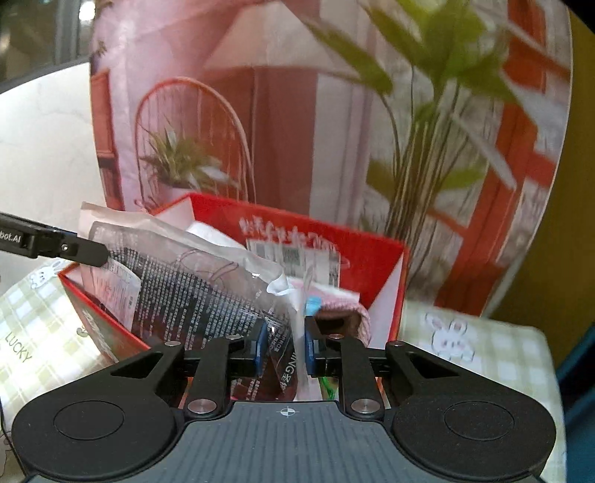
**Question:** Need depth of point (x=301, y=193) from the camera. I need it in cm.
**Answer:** 51.0 centimetres.

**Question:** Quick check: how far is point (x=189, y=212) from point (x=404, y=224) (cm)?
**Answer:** 36.1 centimetres.

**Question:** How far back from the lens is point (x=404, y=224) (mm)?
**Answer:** 461 millimetres.

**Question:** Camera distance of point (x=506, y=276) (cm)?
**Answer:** 36.8 centimetres.

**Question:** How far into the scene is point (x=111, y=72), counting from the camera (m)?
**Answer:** 0.579 metres.

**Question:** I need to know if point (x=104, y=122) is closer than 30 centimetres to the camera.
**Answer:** No.

